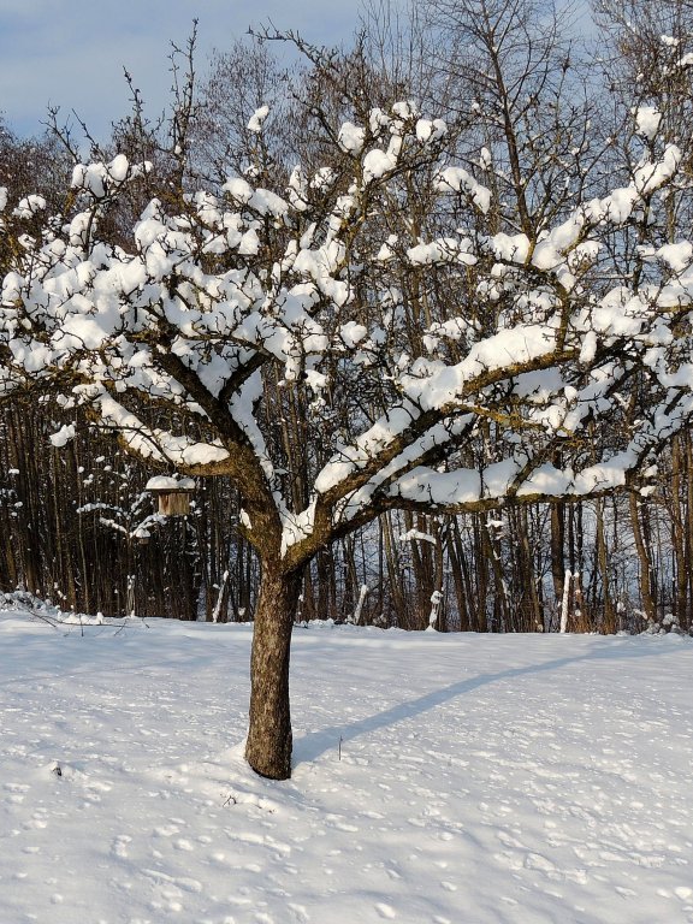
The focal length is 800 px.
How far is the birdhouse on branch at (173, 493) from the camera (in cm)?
506.2
